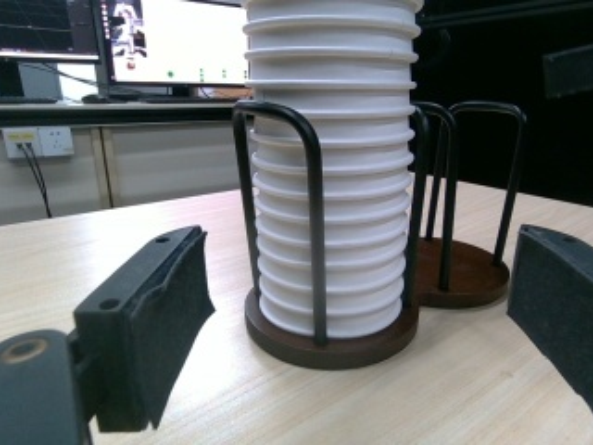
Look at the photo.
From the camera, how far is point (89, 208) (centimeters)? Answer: ~139.0 centimeters
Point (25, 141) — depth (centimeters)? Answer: ~122.1 centimeters
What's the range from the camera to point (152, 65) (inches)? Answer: ~65.5 inches
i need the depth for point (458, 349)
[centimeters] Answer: ~21.9 centimeters
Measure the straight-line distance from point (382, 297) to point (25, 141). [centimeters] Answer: ~134.3 centimeters
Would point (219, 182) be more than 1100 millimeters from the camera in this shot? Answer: yes
